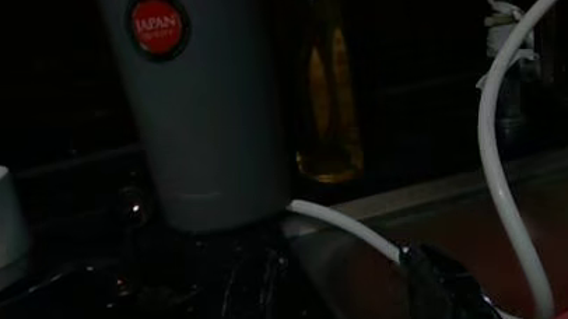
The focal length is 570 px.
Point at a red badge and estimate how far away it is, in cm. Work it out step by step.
Location: (157, 17)
Opposite edges: (134, 40), (183, 7)
Apparent span = √((183 - 134)² + (40 - 7)²) = 59 px
True span ≈ 4.2 cm
Distance = focal length × true span / apparent span = 570 × 4.2 / 59 = 40.6 cm
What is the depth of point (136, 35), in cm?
39.3
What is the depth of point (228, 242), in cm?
43.5
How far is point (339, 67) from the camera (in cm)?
48.3
